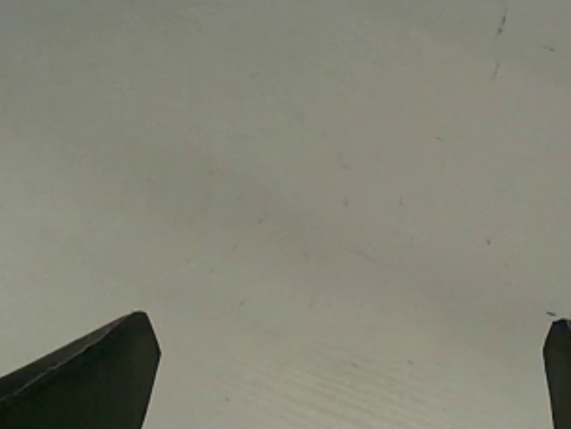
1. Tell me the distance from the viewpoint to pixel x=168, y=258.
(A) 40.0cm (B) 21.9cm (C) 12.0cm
(A)
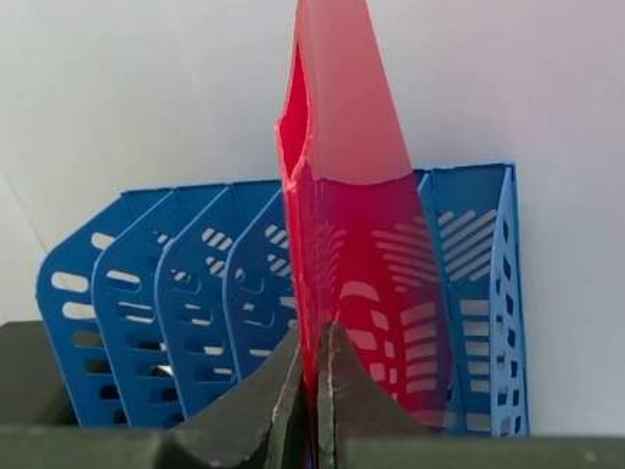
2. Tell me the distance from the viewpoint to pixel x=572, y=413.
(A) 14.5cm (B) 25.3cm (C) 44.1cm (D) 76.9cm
(C)
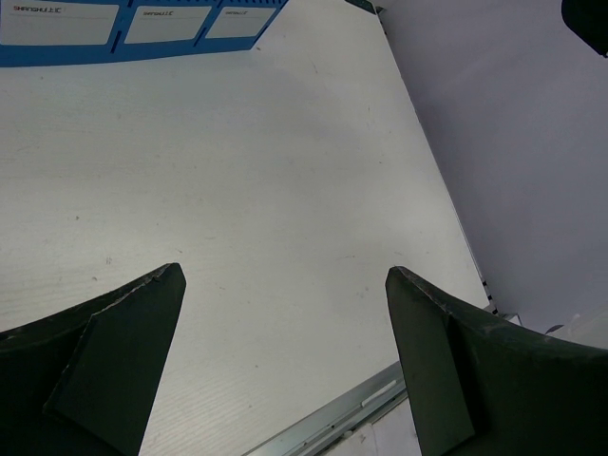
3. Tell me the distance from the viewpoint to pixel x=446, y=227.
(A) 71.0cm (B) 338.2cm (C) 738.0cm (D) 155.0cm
(A)
